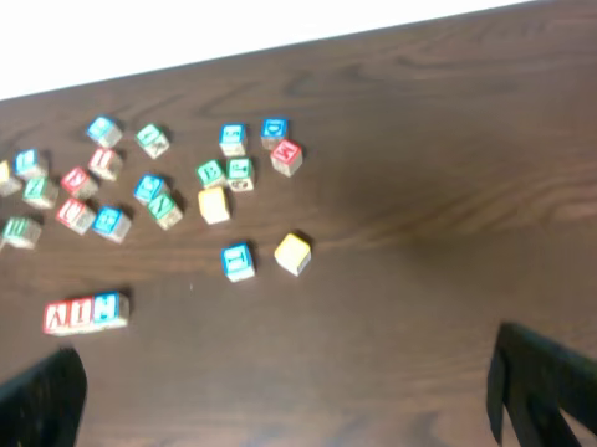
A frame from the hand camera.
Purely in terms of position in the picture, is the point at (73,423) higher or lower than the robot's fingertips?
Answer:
In the picture, the point at (73,423) appears lower than the robot's fingertips.
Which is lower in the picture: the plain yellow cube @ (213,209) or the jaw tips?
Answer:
The jaw tips are lower in the picture.
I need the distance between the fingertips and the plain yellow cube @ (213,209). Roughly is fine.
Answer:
Close to 409 millimetres.
